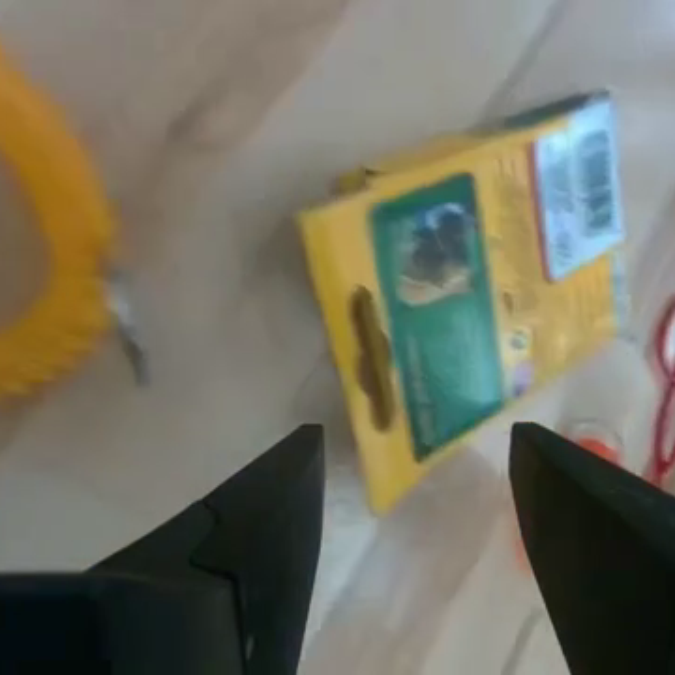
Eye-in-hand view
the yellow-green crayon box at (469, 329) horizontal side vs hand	right
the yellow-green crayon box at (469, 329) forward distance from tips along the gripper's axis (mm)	42
